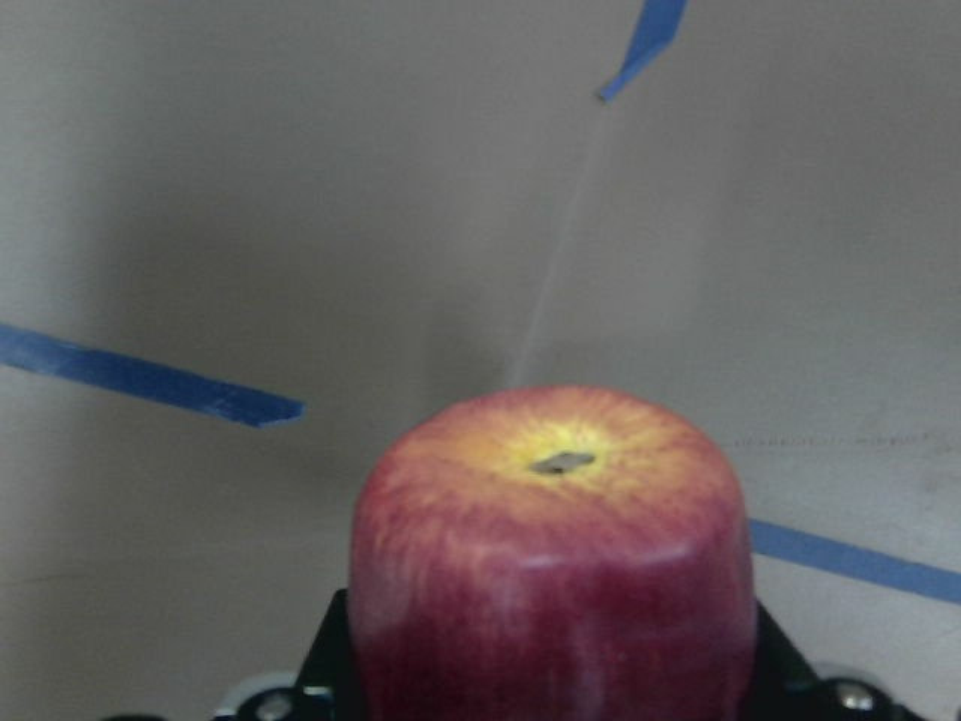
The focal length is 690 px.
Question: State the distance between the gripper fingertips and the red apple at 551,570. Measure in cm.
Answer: 4.2 cm

